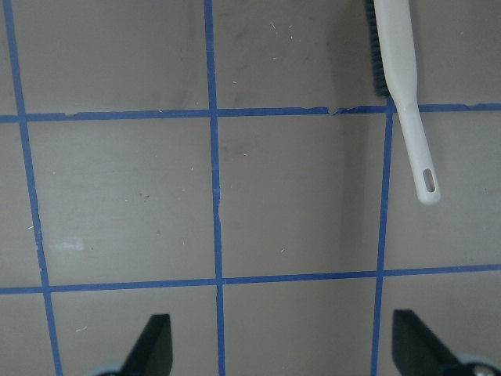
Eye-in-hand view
Aligning the TCP with the brush near (x=388, y=16) requires a shift to the right.
In the pointing direction, the distance still to close between the jaws and the brush near (x=388, y=16) is 29 cm.
The gripper's vertical error to the brush near (x=388, y=16), expressed in its own frame, is 23 cm up.
